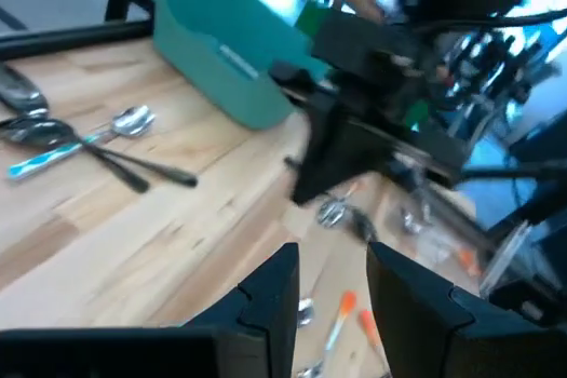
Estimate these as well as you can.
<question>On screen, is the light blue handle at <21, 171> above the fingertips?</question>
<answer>Yes.</answer>
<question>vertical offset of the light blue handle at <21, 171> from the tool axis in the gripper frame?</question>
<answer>3.0 centimeters down.</answer>
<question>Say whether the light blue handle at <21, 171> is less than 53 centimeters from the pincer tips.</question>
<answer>Yes.</answer>
